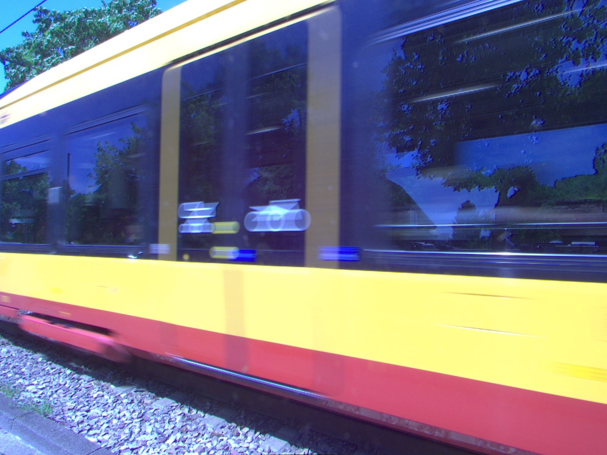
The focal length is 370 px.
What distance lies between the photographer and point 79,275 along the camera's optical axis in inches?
150

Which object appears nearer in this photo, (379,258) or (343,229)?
(379,258)

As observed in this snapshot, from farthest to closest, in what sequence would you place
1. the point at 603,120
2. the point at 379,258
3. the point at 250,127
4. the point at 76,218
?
the point at 76,218 > the point at 603,120 > the point at 250,127 > the point at 379,258

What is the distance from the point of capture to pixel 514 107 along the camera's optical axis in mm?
2516

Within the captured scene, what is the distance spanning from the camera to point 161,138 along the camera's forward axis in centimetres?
359

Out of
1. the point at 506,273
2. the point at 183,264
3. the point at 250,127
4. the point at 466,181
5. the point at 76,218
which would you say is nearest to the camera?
the point at 506,273

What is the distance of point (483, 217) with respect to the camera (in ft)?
6.16

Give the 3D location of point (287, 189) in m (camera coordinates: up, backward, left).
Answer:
(0.24, -2.41, 0.10)

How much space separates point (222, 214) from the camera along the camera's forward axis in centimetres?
269

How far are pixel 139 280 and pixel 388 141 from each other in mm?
3188

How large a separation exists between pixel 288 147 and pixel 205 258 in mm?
1008

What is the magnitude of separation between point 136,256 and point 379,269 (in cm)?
223

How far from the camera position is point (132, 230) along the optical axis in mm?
3232

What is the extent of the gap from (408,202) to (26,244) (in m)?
4.50

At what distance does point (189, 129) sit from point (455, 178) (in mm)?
2029

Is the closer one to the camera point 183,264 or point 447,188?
point 447,188

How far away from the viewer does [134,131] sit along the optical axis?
339 centimetres

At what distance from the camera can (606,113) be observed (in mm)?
3492

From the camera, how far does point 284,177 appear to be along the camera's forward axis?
8.05 ft

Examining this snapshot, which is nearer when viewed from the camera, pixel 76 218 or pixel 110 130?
pixel 110 130

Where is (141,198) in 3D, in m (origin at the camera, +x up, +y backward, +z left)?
(0.25, -3.33, 1.45)

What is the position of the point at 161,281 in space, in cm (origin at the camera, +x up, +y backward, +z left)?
(-44, -310, 119)

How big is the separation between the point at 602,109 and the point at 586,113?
0.12m
